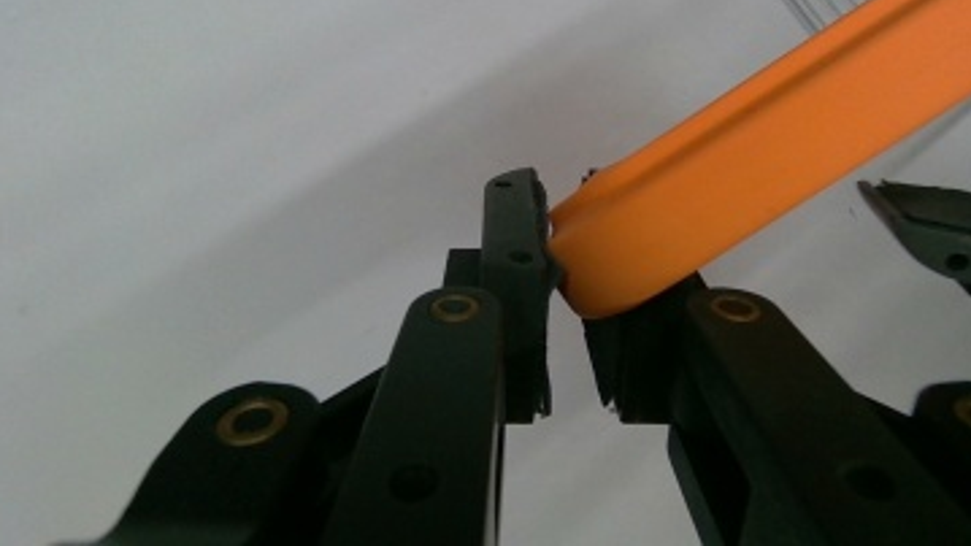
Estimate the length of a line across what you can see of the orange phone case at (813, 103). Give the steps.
Actual span ≈ 1.9 cm
Edge pixels: (785, 58), (853, 165)
Span in pixels = √((853 − 785)² + (165 − 58)²) = 127 px
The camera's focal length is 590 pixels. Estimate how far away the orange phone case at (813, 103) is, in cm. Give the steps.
Distance from the camera = focal length × actual span ÷ span in pixels = 590 × 1.9 ÷ 127 = 8.8 cm
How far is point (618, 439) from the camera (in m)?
0.22
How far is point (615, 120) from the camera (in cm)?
23.8
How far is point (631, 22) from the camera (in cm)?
24.6
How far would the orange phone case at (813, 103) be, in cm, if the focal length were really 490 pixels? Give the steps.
Distance from the camera = focal length × actual span ÷ span in pixels = 490 × 1.9 ÷ 127 = 7.3 cm
